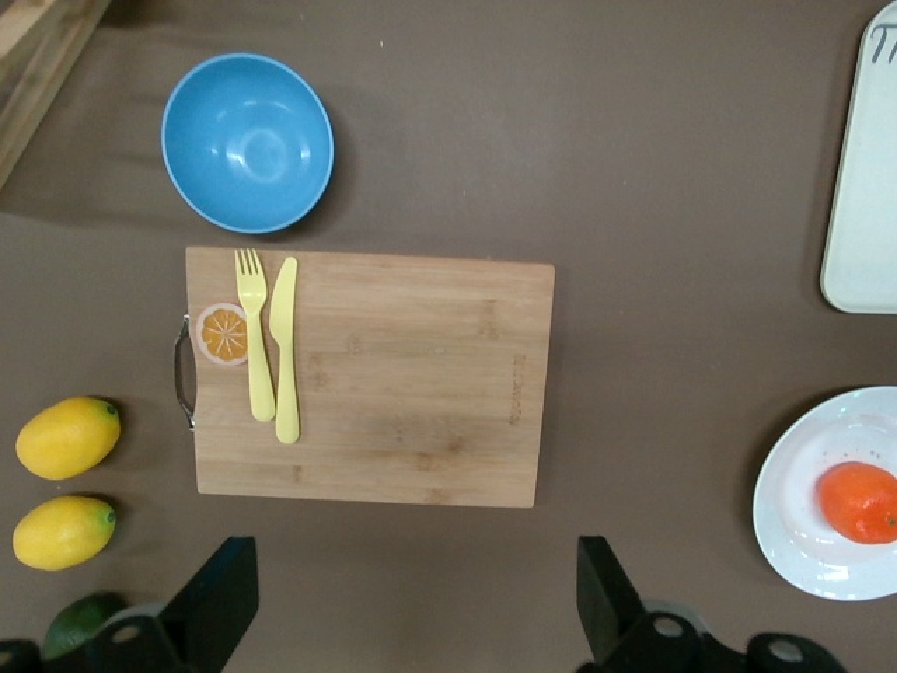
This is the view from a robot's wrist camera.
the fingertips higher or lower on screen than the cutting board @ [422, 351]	Lower.
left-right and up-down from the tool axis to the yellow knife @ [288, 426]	15 cm to the left, 5 cm down.
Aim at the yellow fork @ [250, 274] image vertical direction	Up.
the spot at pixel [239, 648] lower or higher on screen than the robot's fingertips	Lower.
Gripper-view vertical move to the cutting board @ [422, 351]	Up.
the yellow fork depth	48 cm.
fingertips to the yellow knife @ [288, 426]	38 cm.
